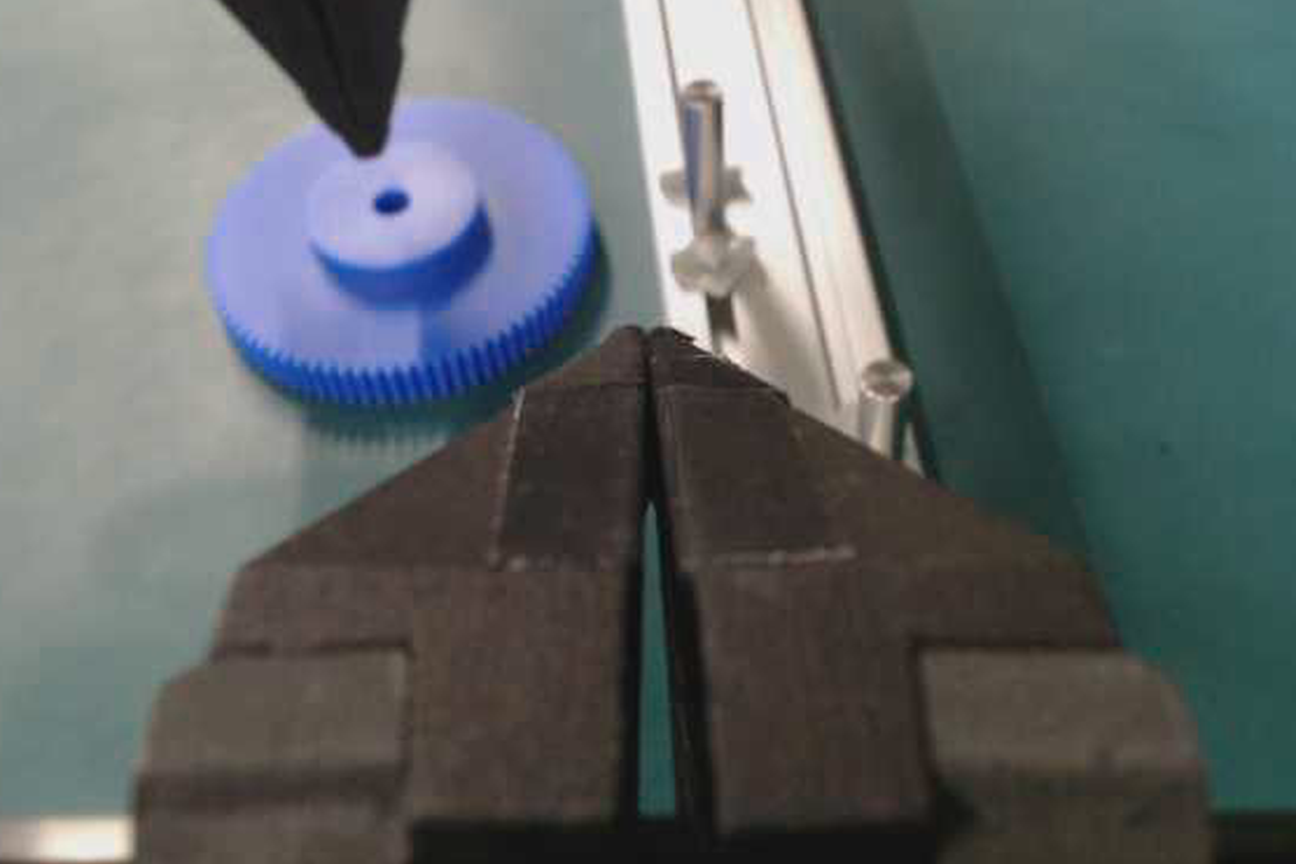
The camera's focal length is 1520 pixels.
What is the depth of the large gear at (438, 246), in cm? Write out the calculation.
Real size: about 12.1 cm
Endpoints: (216, 305), (589, 207)
Size in pixels = sqrt((589 - 216)^2 + (305 - 207)^2) = 386 px
Depth = focal length * real size / size in pixels = 1520 * 12.1 / 386 = 47.6 cm
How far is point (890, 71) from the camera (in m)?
0.542
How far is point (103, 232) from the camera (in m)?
0.521
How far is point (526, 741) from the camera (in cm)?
7.9
